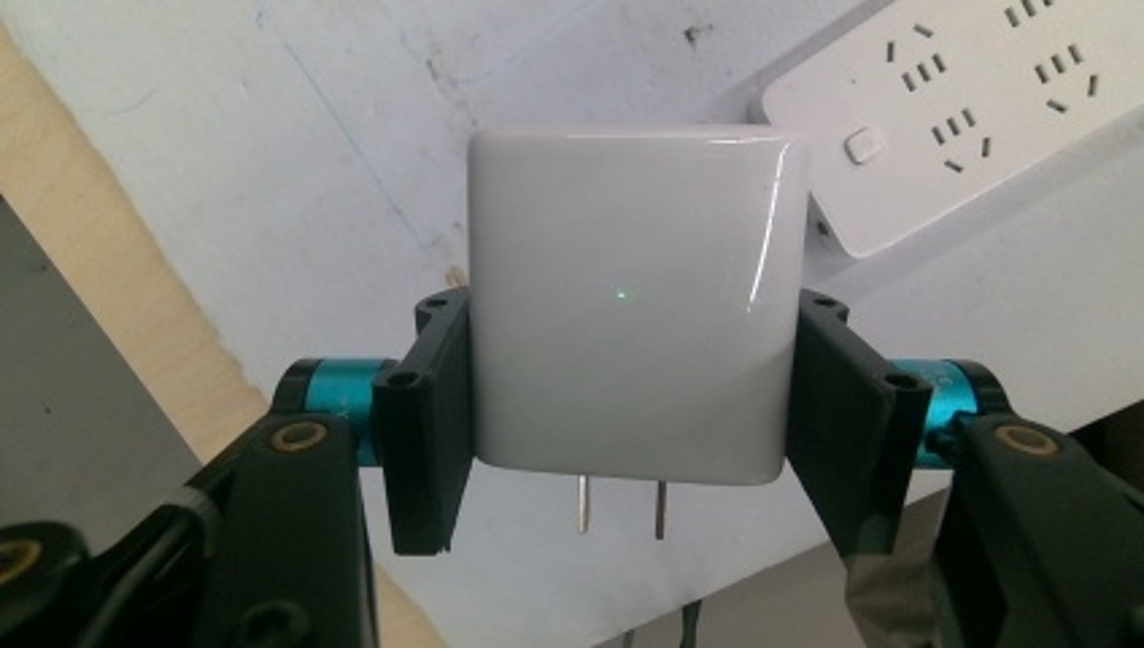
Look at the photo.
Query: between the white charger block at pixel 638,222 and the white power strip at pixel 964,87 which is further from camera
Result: white power strip
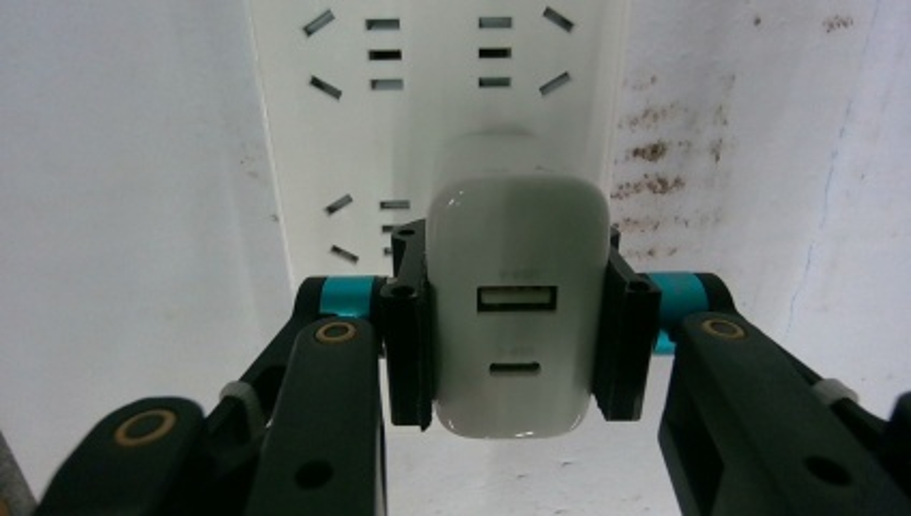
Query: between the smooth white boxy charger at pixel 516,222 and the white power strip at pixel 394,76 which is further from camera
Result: white power strip
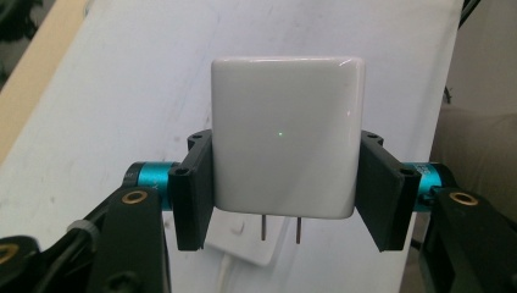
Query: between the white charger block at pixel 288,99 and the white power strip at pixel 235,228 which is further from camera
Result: white power strip
